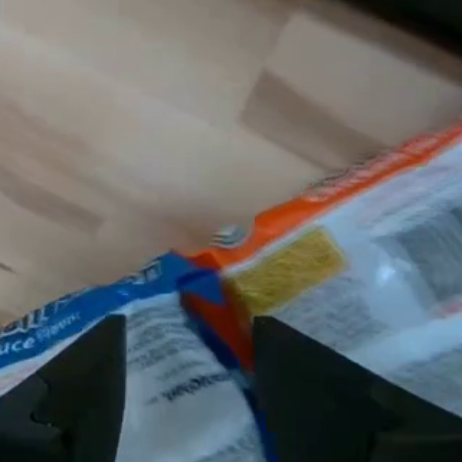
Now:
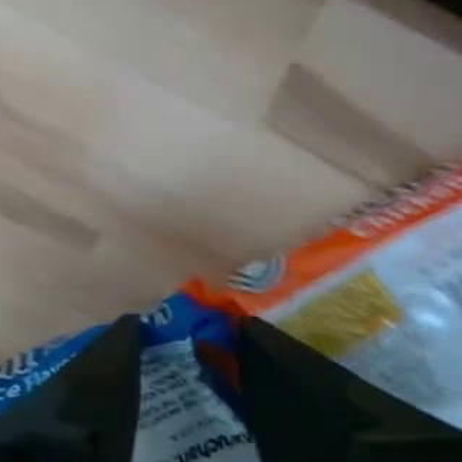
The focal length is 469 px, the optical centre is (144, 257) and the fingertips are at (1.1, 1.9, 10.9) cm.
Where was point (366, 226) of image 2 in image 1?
[319, 193]
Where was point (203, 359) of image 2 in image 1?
[189, 308]
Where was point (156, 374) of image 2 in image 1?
[143, 326]
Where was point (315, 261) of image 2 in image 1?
[277, 222]
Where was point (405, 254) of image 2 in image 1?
[349, 214]
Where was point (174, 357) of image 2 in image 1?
[162, 308]
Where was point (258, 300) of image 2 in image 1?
[230, 254]
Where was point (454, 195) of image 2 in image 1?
[391, 167]
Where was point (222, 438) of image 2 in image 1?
[204, 378]
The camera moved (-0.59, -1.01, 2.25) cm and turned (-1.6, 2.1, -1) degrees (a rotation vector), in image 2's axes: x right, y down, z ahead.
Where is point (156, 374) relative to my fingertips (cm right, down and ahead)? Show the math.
In image 1: (143, 326)
Lens distortion: small
Without the rotation = (143, 326) rotated by (1.6, -2.1, 1) degrees = (125, 313)
Shift in y = 313 - 374 = -61 px
Pixels from centre = 313 - 257 = 56 px
Depth = (focal length * move down - pixels from centre * move ahead) / shift = (469 * (-1.01) - 56 * 2.25) / (-61) = (-473.69 - 126) / (-61) = -599.69 / (-61) = 9.8 cm
Right of the camera = (x - centre x) * depth / focal length = (156 - 144) * 9.8 / 469 = 0.3 cm
Down from the camera = (y - centre y) * depth / focal length = (374 - 257) * 9.8 / 469 = 2.4 cm
From the fingertips = (right, down, depth) - fingertips = (0.3, 2.4, 9.8) - (1.1, 1.9, 10.9) = (-0.8, 0.5, -1.1) cm
Between the fingers? yes
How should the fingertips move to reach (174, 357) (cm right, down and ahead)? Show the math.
In image 1: (162, 308)
Lens distortion: small
Without the rotation = (162, 308) rotated by (1.6, -2.1, 1) degrees = (144, 295)
Shift in y = 295 - 357 = -62 px
Pixels from centre = 295 - 257 = 38 px
Depth = (focal length * move down - pixels from centre * move ahead) / shift = (469 * (-1.01) - 38 * 2.25) / (-62) = (-473.69 - 85.5) / (-62) = -559.19 / (-62) = 9.0 cm
Right of the camera = (x - centre x) * depth / focal length = (174 - 144) * 9.0 / 469 = 0.6 cm
Down from the camera = (y - centre y) * depth / focal length = (357 - 257) * 9.0 / 469 = 1.9 cm
From the fingertips = (right, down, depth) - fingertips = (0.6, 1.9, 9.0) - (1.1, 1.9, 10.9) = (-0.5, 0.0, -1.9) cm
Between the fingers? yes
